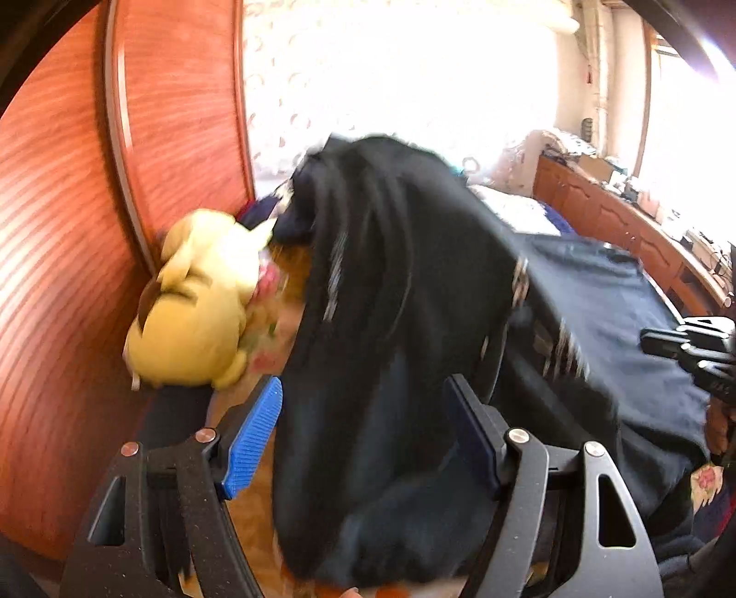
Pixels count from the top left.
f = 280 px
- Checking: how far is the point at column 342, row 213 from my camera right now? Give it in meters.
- Close to 0.195 m.
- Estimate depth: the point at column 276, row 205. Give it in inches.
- 36.8 in from the camera.
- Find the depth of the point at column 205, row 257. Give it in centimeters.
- The camera is 44.7 cm from the point at column 205, row 257.
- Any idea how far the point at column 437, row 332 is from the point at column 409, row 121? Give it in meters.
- My estimate is 1.946 m.
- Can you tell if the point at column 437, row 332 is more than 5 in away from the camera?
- yes
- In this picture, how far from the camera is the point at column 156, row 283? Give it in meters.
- It's roughly 0.371 m from the lens.
